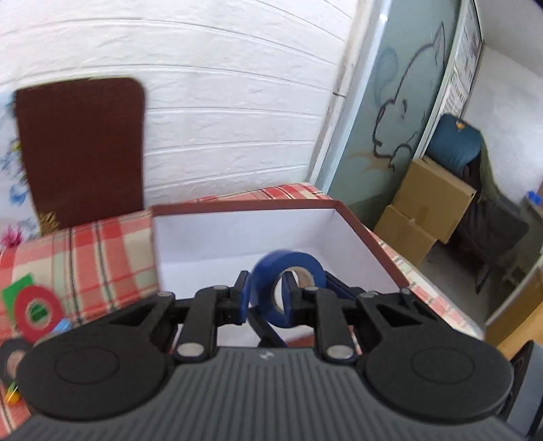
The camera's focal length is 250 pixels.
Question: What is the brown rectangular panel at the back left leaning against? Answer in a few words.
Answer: The white wall

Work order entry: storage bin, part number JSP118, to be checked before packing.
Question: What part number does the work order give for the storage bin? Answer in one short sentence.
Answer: The part number is JSP118.

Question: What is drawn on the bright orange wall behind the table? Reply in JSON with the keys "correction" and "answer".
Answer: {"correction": "The wall behind the table is white, not orange.", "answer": "No drawing can be seen on it."}

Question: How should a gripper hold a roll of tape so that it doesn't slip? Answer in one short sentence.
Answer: Grip it firmly across its sides, without squeezing hard enough to crush the core.

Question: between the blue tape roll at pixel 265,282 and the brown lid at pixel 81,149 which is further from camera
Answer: brown lid

